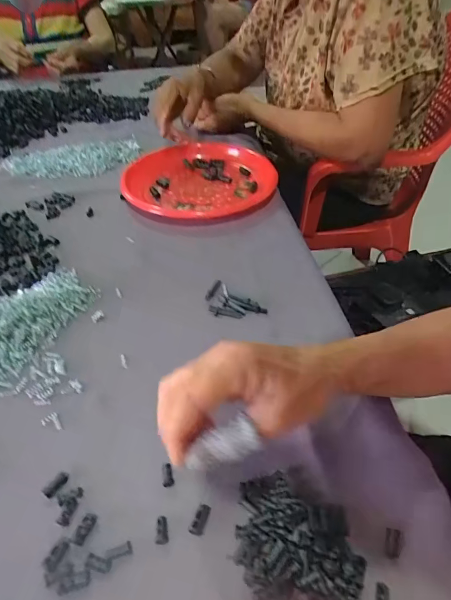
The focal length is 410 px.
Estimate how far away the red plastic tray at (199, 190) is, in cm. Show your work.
Endpoints: (120, 182), (278, 182)
Physical size ≈ 24.2 cm
Size in the image = 278 − 120 = 158 px
Depth = focal length × physical size / size in the image = 410 × 24.2 / 158 = 62.8 cm
